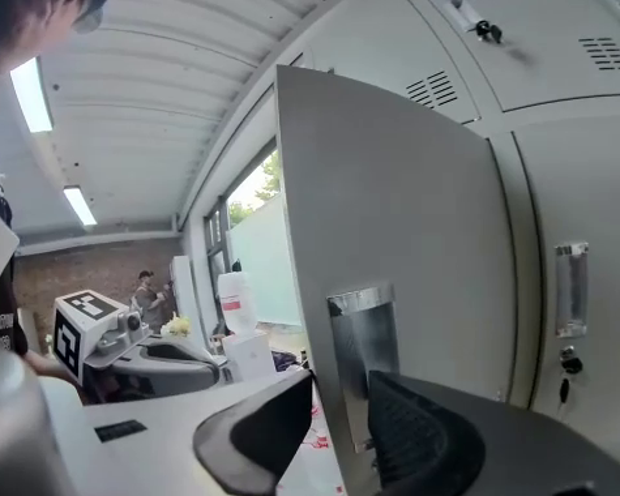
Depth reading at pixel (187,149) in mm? 2215 millimetres
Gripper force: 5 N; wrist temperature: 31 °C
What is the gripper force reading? 5 N
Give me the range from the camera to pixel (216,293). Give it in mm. 3455 millimetres
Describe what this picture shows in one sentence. A gripper with dark fingers is at the edge of an open grey metal locker door, in a room with a brick wall, windows and people in view.
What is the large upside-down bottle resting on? It is on top of a white dispenser.
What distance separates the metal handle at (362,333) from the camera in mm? 97 millimetres
